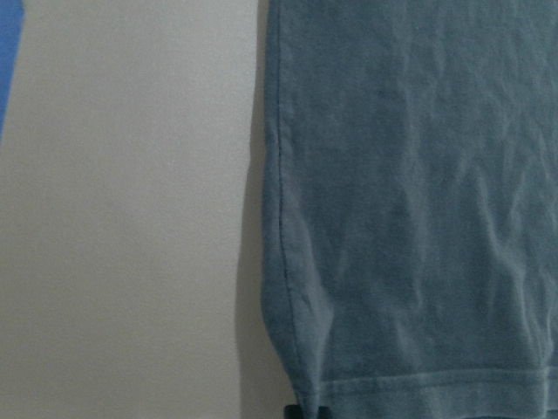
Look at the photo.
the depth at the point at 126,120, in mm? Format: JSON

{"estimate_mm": 151}

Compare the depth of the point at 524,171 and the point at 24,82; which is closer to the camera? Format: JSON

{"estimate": "point at 24,82"}

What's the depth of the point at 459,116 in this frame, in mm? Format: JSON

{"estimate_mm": 210}

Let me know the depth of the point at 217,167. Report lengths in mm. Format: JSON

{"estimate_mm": 162}

